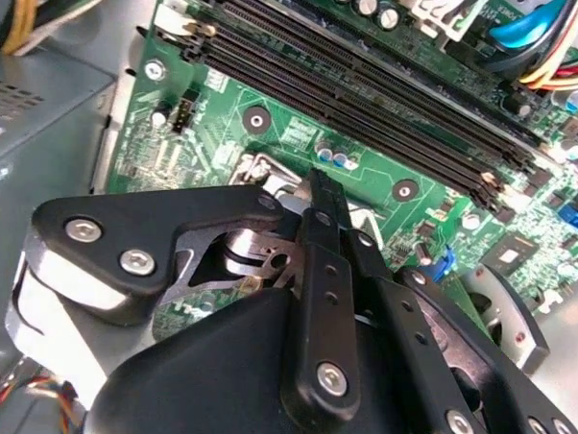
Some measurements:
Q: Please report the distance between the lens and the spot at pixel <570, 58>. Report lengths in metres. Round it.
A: Maybe 0.14 metres.
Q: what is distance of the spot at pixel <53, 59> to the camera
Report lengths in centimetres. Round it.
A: It's roughly 15 centimetres from the lens.
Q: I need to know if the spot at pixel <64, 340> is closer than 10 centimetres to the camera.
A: Yes
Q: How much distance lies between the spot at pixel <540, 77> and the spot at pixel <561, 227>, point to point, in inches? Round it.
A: Around 4 inches.
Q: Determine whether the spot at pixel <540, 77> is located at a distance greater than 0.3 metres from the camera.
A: No
